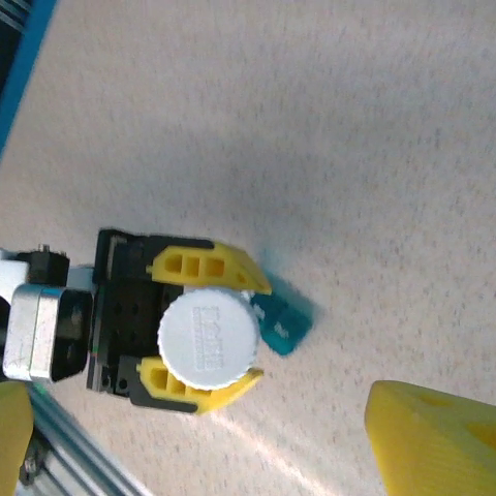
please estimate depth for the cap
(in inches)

6.5 in

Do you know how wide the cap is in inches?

1.6 in

